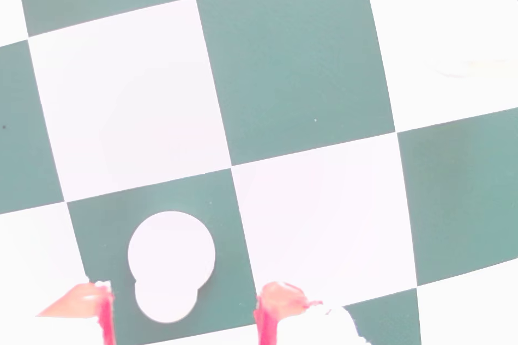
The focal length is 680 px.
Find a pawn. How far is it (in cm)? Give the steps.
Pixel: (170, 262)
Opposite edges: (128, 267), (214, 267)
Apparent size = 214 - 128 = 86 px
True size ≈ 1.9 cm
Depth = focal length * true size / apparent size = 680 * 1.9 / 86 = 15.0 cm
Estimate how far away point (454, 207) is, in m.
0.15
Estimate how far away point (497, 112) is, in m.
0.14
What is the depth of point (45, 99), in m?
0.14
